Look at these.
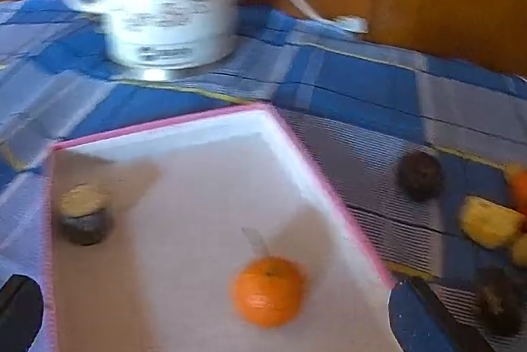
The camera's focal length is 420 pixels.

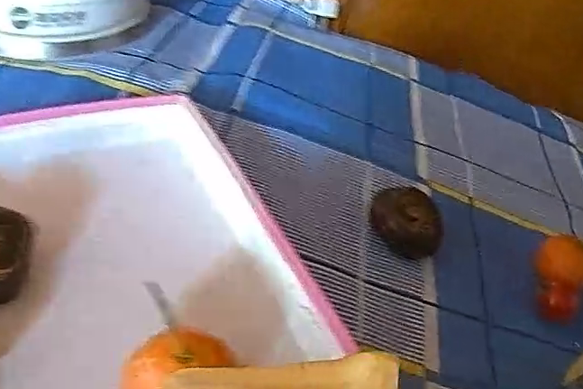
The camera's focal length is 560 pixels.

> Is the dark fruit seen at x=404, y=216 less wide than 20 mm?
nope
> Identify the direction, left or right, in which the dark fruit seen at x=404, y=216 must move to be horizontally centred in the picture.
left
